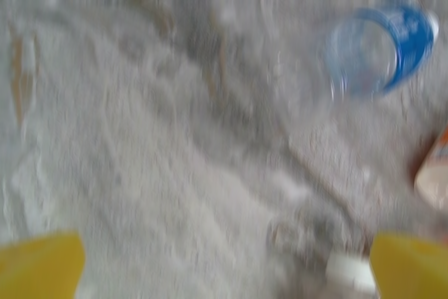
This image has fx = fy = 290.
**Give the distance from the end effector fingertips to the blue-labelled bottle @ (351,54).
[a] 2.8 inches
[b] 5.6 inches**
b

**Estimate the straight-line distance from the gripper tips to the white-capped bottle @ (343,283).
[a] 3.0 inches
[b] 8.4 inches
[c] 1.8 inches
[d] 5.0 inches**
d

